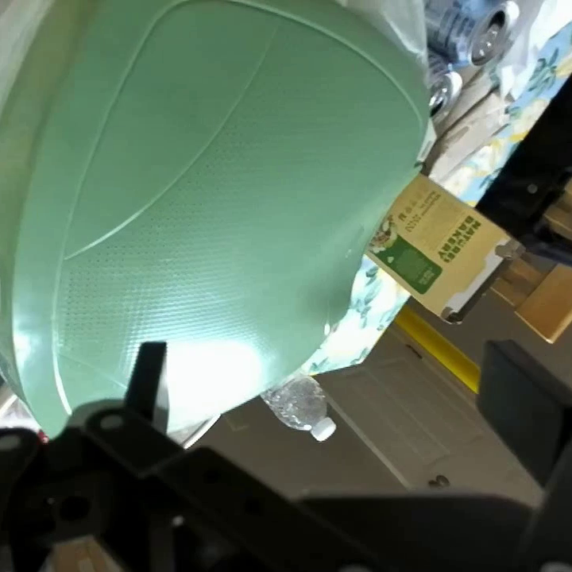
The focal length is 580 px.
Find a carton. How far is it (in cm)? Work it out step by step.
Pixel: (440, 246)
Edges: (404, 289), (462, 202)
Apparent size = sqrt((462 - 404)^2 + (289 - 202)^2) = 105 px
Real size ≈ 13.5 cm
Depth = focal length * real size / apparent size = 580 * 13.5 / 105 = 74.6 cm
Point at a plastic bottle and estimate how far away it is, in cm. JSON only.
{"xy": [300, 405], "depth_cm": 64.9}
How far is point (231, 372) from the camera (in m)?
0.342
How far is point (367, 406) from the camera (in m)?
2.566
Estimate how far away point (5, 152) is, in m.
0.214
